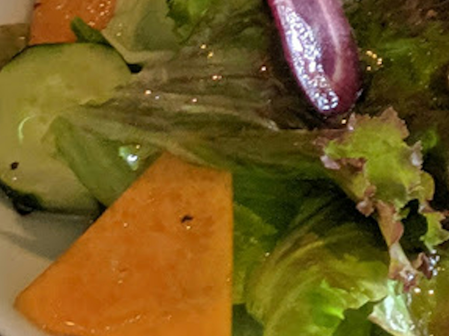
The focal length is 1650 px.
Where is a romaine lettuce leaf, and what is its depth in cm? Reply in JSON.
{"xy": [314, 294], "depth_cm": 38.6}
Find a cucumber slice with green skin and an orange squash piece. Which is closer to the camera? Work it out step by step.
Cucumber slice with green skin: at (35, 117), depth: about 43.5 cm
Orange squash piece: at (147, 266), depth: about 39.3 cm
Compare the depths: 39.3 < 43.5
Closer to the camera: orange squash piece
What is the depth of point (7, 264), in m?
0.409
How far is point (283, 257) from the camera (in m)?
0.402
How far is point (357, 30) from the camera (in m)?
0.431
